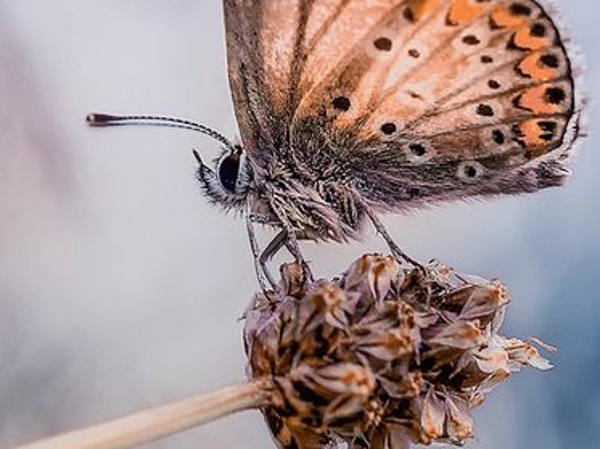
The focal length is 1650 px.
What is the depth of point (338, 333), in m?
0.064
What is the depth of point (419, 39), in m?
0.077
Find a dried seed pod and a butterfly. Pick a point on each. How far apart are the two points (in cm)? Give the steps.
Dried seed pod: pixel (378, 362), depth ~ 6.4 cm
Butterfly: pixel (365, 58), depth ~ 7.8 cm
Offset in the image plane ~ 1.5 cm
Depth offset = 7.8 - 6.4 = 1.4 cm
Straight-line distance = sqrt(offset in the image plane**2 + depth offset**2) = sqrt(1.5**2 + 1.4**2) = 2.1 cm
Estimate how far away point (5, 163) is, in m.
0.105
